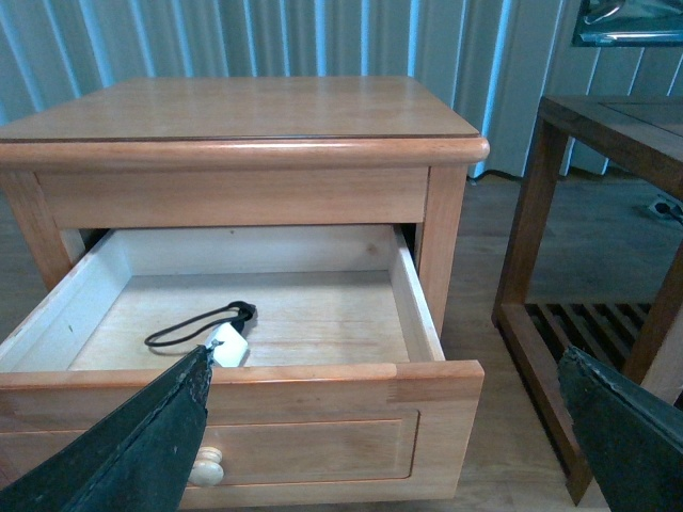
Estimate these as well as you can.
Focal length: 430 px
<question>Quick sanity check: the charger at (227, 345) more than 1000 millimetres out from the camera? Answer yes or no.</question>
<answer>no</answer>
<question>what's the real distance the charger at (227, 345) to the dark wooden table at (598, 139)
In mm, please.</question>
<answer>roughly 515 millimetres</answer>
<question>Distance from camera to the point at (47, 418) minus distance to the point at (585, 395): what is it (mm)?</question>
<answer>roughly 185 millimetres</answer>
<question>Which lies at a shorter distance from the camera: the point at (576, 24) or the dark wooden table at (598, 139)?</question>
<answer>the point at (576, 24)</answer>
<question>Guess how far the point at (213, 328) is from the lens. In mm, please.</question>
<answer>roughly 464 millimetres</answer>
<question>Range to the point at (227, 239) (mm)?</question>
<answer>roughly 523 millimetres</answer>
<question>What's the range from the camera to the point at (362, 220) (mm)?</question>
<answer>roughly 435 millimetres</answer>
